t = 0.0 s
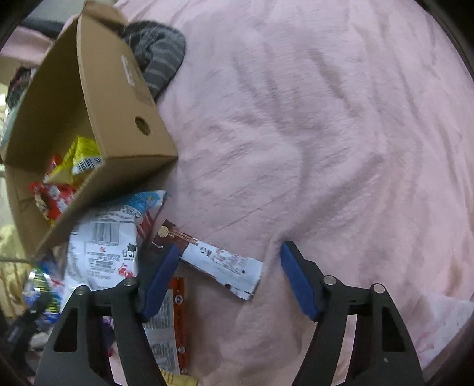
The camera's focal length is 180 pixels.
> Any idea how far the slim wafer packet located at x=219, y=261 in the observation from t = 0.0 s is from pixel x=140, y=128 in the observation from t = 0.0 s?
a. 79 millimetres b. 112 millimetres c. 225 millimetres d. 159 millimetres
b
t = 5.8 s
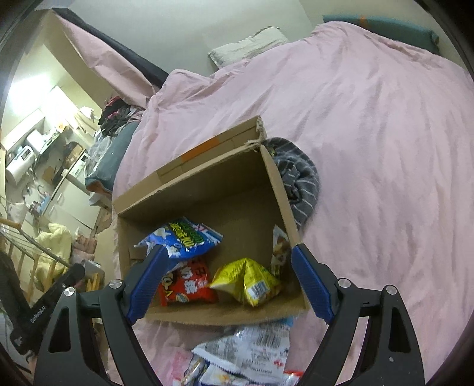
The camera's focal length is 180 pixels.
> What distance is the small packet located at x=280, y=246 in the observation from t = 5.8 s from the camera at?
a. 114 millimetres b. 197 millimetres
b
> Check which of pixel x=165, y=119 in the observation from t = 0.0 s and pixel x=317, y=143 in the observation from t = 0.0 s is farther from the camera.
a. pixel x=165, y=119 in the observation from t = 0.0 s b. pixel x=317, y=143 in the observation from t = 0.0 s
a
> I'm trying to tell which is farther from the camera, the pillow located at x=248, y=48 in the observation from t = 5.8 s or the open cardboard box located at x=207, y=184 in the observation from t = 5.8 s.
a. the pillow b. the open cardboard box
a
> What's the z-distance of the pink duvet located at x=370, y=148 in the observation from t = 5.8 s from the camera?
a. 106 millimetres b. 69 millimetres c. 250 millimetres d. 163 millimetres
c
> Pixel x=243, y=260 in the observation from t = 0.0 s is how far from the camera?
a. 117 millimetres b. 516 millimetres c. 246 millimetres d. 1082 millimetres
a
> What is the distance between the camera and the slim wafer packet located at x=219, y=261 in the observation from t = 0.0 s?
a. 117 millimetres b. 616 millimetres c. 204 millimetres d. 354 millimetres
a
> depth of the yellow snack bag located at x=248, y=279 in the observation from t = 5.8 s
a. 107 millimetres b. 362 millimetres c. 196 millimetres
c
